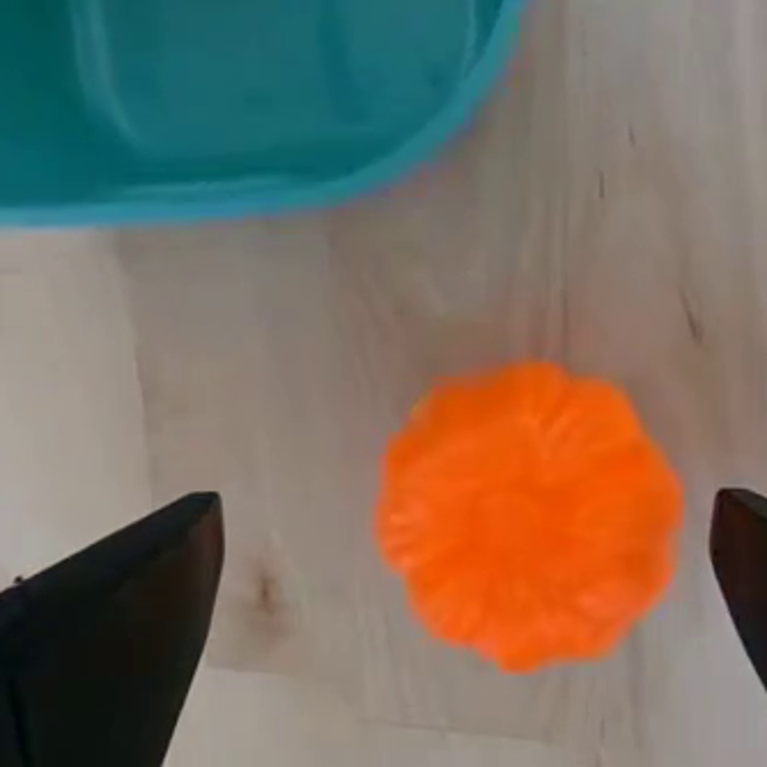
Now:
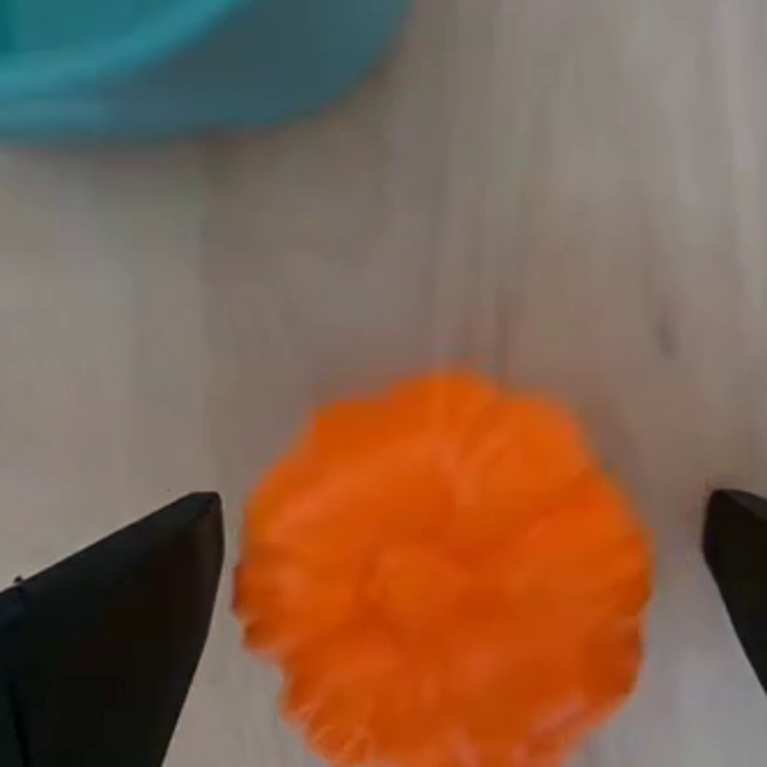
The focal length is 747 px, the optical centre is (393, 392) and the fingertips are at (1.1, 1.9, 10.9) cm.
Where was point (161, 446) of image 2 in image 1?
[300, 413]
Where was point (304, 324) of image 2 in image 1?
[412, 319]
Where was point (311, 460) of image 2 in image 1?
[432, 427]
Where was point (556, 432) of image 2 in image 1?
[612, 412]
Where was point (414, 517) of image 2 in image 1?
[508, 473]
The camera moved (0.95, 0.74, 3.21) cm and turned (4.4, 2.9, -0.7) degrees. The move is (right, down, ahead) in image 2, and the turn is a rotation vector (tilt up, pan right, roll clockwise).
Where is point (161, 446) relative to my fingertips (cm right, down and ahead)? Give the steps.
Same point in image 1: (300, 413)
Lens distortion: small
Without the rotation = (300, 413) rotated by (-4.4, -2.9, 0.7) degrees = (260, 470)
Shift in x = 260 − 161 = 99 px
Pixels from centre = 260 − 393 = -133 px
Depth = (focal length × move right − pixels from centre × move ahead) / shift = (747 × 0.95 − (-133) × 3.21) / 99 = (709.65 − (-426.93)) / 99 = 1136.58 / 99 = 11.5 cm
Right of the camera = (x − centre x) × depth / focal length = (161 − 393) × 11.5 / 747 = -3.6 cm
Down from the camera = (y − centre y) × depth / focal length = (446 − 392) × 11.5 / 747 = 0.8 cm
Offset = (right, down, depth) − fingertips = (-3.6, 0.8, 11.5) − (1.1, 1.9, 10.9) = (-4.7, -1.1, 0.6) cm
Would closing now pinch that exact spot? maybe
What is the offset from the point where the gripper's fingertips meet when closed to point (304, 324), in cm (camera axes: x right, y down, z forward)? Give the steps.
Same point in image 1: (412, 319)
Lens distortion: small
Without the rotation = (412, 319) rotated by (-4.4, -2.9, 0.7) degrees = (375, 377)
Shift in x = 375 − 304 = 71 px
Pixels from centre = 375 − 393 = -18 px
Depth = (focal length × move right − pixels from centre × move ahead) / shift = (747 × 0.95 − (-18) × 3.21) / 71 = (709.65 − (-57.78)) / 71 = 767.43 / 71 = 10.8 cm
Right of the camera = (x − centre x) × depth / focal length = (304 − 393) × 10.8 / 747 = -1.3 cm
Down from the camera = (y − centre y) × depth / focal length = (324 − 392) × 10.8 / 747 = -1.0 cm
Offset = (right, down, depth) − fingertips = (-1.3, -1.0, 10.8) − (1.1, 1.9, 10.9) = (-2.4, -2.9, -0.1) cm
Would closing now pinch that exact spot? no
